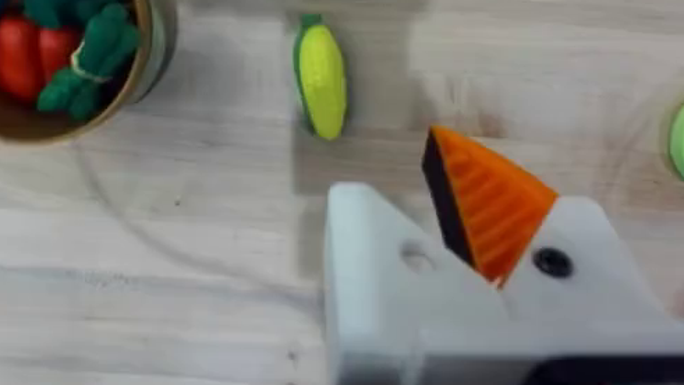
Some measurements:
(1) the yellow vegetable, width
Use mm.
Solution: About 36 mm
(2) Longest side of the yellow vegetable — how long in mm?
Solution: About 90 mm
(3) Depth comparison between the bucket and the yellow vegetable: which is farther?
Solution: The yellow vegetable
